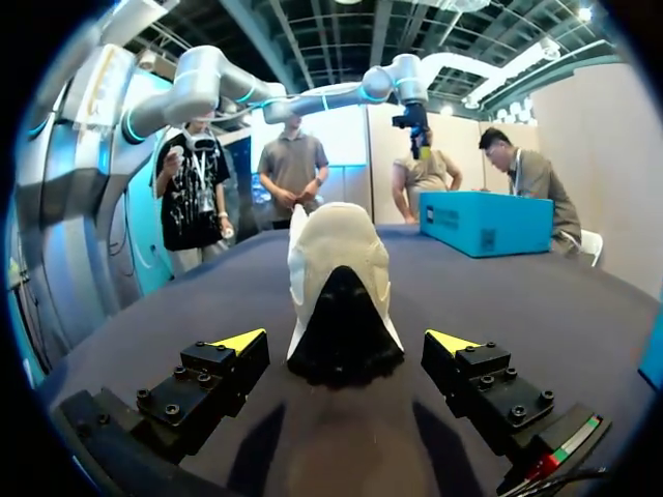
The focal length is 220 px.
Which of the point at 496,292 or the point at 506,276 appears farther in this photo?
the point at 506,276

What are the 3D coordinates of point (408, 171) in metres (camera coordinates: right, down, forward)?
(0.478, -0.639, 1.539)

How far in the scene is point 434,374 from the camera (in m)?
0.090

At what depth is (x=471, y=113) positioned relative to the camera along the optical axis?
379.8 centimetres

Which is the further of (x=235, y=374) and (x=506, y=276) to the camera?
(x=506, y=276)

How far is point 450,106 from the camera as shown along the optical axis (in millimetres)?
3774

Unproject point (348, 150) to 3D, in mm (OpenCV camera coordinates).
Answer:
(21, -937, 1808)

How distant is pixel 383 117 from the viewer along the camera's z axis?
180.9 centimetres

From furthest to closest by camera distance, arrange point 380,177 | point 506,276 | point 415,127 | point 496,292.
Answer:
point 380,177, point 415,127, point 506,276, point 496,292

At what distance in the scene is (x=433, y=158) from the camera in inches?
58.29

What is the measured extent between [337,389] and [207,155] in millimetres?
1278

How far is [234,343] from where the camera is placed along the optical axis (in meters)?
0.091

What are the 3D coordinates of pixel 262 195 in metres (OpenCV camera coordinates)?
(-0.897, -0.639, 2.161)

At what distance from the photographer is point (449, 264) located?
1.258 ft

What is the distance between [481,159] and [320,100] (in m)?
2.319

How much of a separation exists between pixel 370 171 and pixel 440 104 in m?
3.784

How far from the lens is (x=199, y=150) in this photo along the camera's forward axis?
86.9 centimetres

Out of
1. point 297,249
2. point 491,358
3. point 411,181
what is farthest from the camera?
point 411,181

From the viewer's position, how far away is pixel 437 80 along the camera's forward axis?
3509 mm

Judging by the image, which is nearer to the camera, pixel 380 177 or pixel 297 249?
pixel 297 249

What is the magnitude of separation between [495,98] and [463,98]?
2.842ft

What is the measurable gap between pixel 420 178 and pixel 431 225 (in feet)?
3.500

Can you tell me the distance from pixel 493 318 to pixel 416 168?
5.099 ft
